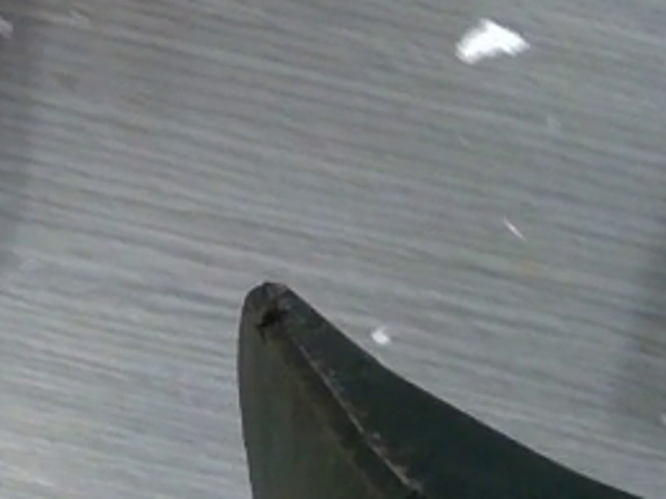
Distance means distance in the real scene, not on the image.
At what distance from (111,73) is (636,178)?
9.5 centimetres

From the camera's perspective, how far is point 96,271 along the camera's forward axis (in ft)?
0.70

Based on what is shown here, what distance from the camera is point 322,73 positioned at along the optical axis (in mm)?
194

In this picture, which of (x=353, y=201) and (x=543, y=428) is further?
(x=543, y=428)

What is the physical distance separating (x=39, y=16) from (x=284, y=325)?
0.09 meters

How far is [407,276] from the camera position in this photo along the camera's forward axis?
21.9 centimetres

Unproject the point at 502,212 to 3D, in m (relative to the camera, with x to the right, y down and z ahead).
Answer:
(0.029, -0.007, 0.213)

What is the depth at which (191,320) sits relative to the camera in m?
0.22

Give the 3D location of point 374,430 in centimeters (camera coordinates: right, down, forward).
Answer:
(0.3, 1.5, 9.4)

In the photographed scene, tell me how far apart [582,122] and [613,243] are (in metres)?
0.03

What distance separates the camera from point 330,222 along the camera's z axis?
211mm

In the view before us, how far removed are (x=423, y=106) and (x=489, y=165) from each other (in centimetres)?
1.7

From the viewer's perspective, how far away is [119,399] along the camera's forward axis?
0.23 metres

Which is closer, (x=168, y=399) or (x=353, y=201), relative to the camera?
(x=353, y=201)

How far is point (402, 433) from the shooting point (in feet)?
0.31

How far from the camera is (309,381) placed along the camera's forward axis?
0.10 meters

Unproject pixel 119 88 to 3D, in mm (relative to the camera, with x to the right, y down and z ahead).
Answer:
(-37, -28, 192)

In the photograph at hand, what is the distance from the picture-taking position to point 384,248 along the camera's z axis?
0.21m

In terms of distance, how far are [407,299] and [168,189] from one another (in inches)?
2.02
